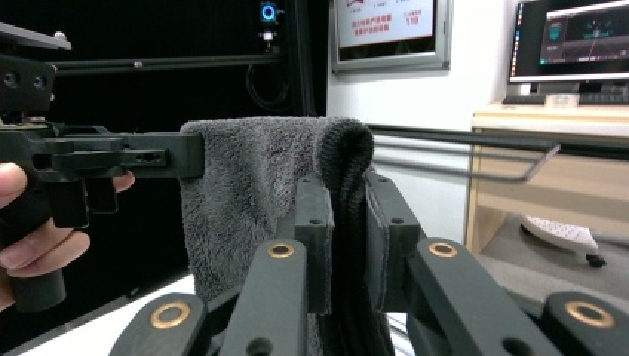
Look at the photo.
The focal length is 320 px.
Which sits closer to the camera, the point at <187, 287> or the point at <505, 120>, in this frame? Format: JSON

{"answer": "point at <187, 287>"}

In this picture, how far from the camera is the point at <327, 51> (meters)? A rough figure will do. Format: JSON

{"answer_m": 1.5}

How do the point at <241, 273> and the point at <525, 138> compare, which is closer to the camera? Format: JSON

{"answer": "point at <241, 273>"}

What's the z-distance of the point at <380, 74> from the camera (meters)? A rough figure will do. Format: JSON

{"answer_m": 1.6}

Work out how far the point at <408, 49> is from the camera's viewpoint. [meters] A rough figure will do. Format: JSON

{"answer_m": 1.4}

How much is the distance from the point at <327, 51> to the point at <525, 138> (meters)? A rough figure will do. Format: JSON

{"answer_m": 0.9}

